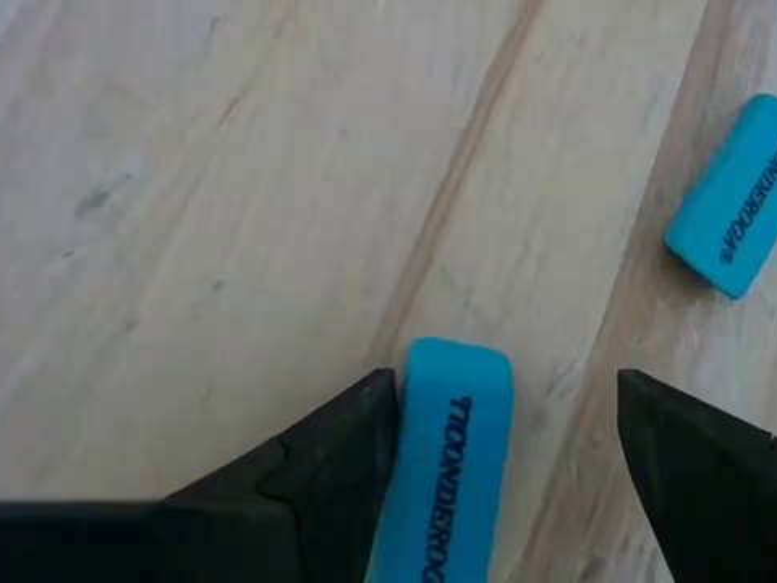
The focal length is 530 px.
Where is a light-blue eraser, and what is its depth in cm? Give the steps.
Location: (447, 462)
Edges: (397, 459), (503, 478)
Size in pixels = sqrt((503 - 397)^2 + (478 - 459)^2) = 108 px
Actual size: about 2.1 cm
Distance = focal length * actual size / size in pixels = 530 * 2.1 / 108 = 10.3 cm
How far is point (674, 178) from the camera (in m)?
0.127
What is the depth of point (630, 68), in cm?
12.6
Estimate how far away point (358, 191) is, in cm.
11.2
